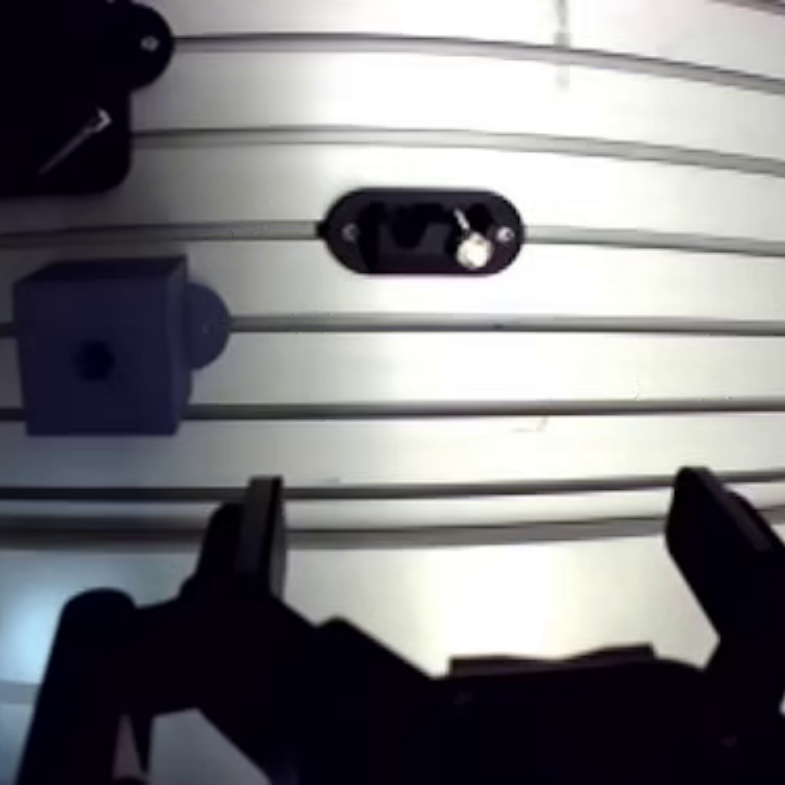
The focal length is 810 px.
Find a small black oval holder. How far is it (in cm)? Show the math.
Location: (378, 226)
Edges: (318, 231), (525, 231)
Size in pixels = 525 - 318 = 207 px
Real size ~ 10.9 cm
Distance = focal length * real size / size in pixels = 810 * 10.9 / 207 = 42.7 cm
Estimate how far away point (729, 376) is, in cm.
45.5
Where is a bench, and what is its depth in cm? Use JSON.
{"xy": [610, 397], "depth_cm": 45.6}
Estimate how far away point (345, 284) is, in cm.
42.5
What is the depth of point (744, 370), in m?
0.455
